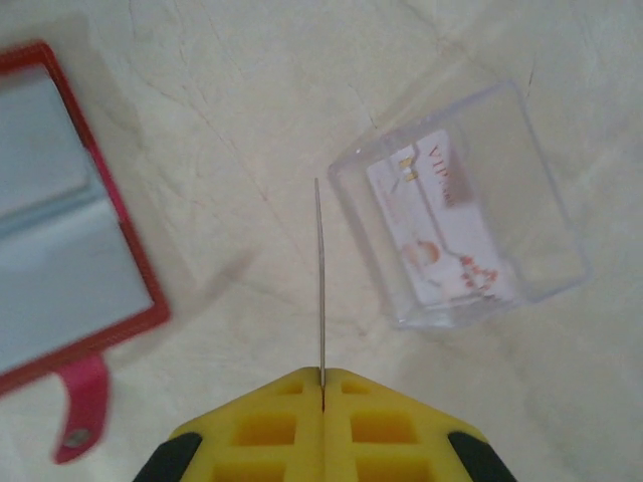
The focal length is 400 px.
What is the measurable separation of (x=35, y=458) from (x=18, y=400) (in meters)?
0.031

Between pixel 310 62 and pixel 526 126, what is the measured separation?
0.146 m

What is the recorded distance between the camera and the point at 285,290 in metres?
0.223

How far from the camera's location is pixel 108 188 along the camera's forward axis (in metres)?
0.206

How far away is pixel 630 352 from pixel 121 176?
0.338 m

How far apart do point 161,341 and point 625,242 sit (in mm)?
303

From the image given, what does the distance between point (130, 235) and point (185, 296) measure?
43 mm

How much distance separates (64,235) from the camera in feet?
0.639

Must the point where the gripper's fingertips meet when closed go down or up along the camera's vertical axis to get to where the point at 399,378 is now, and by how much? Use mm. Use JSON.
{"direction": "down", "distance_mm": 45}

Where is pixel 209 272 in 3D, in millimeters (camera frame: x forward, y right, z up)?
(216, -59, -17)

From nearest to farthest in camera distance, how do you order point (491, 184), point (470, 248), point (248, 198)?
point (470, 248) < point (248, 198) < point (491, 184)

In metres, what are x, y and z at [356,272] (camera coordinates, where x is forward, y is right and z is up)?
(0.231, 0.023, -0.018)

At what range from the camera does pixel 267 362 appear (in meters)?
0.220

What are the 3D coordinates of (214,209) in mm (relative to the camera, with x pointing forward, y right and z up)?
(219, -57, 18)

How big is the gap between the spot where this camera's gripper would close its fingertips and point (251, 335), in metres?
0.133

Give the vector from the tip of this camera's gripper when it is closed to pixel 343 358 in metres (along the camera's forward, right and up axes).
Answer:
(0.135, 0.014, -0.032)

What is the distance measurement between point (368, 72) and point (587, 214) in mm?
173

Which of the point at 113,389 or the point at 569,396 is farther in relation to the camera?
the point at 569,396

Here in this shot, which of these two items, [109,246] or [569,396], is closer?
[109,246]

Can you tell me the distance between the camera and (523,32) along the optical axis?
0.259 metres

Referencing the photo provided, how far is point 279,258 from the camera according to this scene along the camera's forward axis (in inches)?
8.81

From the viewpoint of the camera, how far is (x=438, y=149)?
20.0 centimetres

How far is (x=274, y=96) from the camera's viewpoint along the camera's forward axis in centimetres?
22.8

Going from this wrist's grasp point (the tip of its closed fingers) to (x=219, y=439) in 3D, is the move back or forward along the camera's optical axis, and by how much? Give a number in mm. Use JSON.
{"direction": "back", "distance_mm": 31}

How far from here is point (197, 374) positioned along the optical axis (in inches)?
8.38

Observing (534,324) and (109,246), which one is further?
(534,324)

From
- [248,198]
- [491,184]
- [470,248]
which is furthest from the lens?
[491,184]
